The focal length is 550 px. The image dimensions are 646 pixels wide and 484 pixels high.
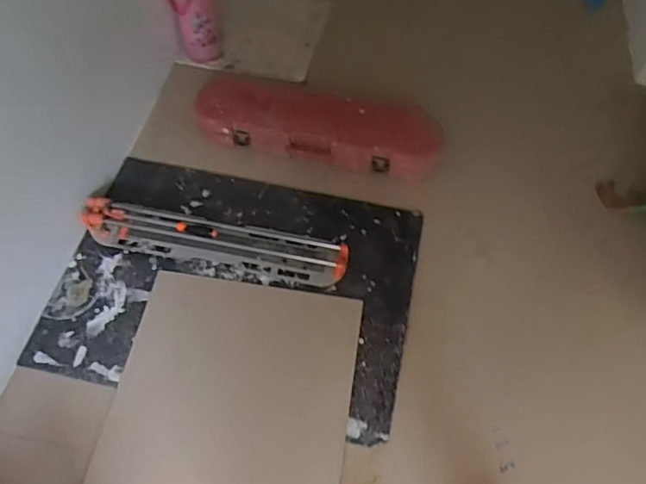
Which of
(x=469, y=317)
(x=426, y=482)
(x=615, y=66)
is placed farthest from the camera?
(x=615, y=66)

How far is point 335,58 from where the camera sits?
1.981 metres

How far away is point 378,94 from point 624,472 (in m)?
1.351

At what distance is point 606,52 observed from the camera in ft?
6.305

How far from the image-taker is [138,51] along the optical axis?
1.774 metres

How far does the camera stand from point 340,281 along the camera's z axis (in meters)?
1.558

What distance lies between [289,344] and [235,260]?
0.303 metres

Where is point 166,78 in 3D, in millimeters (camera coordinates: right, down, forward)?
(-542, -564, 1884)

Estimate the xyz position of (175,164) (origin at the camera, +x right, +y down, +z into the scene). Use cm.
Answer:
(-47.3, -24.8, 175.1)

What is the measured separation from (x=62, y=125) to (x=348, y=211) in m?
0.858

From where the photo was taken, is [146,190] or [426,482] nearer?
[426,482]

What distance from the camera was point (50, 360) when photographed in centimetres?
140.7

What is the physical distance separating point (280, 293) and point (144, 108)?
825mm

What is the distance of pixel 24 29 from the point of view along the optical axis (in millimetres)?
1419

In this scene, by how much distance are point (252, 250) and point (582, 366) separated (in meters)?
1.005

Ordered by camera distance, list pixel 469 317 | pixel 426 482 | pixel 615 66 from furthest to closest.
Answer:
pixel 615 66
pixel 469 317
pixel 426 482

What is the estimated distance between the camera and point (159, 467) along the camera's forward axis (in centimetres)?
130.6

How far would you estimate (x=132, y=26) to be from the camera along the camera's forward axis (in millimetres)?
1738

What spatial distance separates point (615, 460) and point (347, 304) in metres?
0.835

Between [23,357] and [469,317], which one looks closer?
[23,357]

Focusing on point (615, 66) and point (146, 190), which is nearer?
point (146, 190)

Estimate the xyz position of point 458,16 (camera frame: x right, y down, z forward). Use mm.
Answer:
(514, -856, 2070)

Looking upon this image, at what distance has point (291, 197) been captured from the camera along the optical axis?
166.2 cm
